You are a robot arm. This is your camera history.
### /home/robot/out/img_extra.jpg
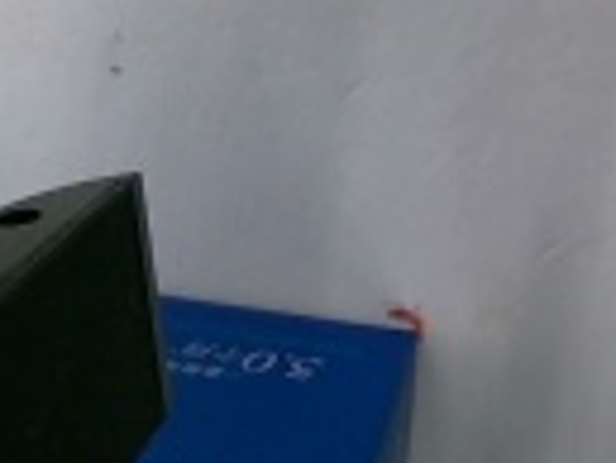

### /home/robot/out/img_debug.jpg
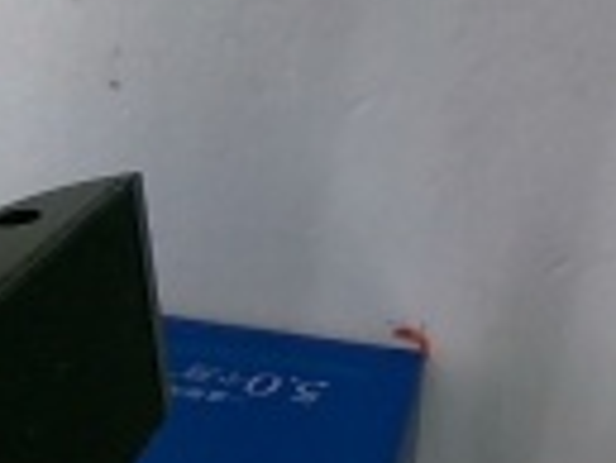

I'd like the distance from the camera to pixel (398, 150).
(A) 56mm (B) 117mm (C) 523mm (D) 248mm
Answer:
D
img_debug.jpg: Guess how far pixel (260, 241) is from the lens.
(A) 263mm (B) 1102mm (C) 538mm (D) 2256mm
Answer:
A
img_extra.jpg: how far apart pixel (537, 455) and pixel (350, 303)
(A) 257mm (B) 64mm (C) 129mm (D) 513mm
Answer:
B
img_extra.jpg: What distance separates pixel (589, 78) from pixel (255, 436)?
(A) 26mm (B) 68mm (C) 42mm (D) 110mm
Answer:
D
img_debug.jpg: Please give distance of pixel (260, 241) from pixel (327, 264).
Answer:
17mm
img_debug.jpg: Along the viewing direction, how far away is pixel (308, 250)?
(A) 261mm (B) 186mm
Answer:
A
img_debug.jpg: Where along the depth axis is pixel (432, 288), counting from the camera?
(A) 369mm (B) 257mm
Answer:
B
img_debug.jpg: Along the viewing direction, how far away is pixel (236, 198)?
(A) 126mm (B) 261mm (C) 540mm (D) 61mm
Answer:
B
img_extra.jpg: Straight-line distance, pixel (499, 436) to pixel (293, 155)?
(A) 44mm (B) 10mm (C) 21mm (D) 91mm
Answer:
D
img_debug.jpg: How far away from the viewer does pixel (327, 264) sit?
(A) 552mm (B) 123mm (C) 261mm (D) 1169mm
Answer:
C
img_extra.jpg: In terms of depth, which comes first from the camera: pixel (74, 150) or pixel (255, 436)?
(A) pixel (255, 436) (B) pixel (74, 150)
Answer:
A
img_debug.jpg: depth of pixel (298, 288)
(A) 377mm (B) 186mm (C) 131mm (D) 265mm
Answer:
D
